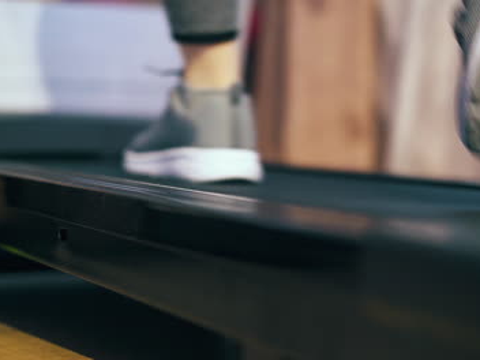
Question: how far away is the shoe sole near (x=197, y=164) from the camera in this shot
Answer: around 2038 mm

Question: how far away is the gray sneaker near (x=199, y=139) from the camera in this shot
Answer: around 2051 mm

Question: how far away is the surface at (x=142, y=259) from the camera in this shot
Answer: around 1564 mm

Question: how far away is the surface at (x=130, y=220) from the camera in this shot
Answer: around 1583 mm

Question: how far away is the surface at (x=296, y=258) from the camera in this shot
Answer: around 1325 mm

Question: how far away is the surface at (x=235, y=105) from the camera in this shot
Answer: around 2083 mm

